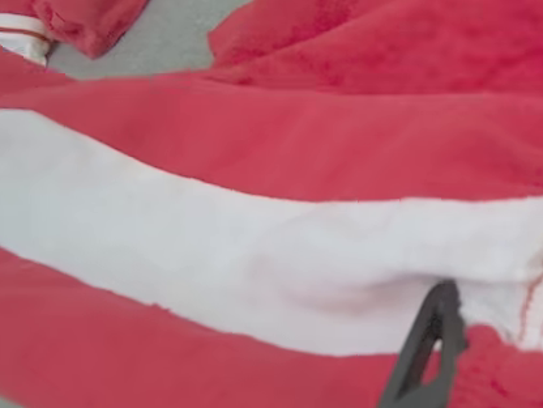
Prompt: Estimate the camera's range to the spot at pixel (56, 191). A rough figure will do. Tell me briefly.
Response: Roughly 0.20 metres from the viewpoint.

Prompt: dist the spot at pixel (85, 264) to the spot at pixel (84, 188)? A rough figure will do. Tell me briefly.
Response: Roughly 0.02 metres in a straight line.

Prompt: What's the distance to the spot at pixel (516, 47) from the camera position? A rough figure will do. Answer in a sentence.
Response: The camera is 0.17 metres from the spot at pixel (516, 47).

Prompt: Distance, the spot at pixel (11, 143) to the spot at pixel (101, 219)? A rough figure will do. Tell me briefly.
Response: Close to 0.04 metres.

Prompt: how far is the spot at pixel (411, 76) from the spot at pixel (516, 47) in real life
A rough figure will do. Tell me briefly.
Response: Around 0.04 metres, point to point.

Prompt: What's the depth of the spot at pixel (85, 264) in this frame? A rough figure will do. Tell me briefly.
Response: Roughly 0.19 metres.

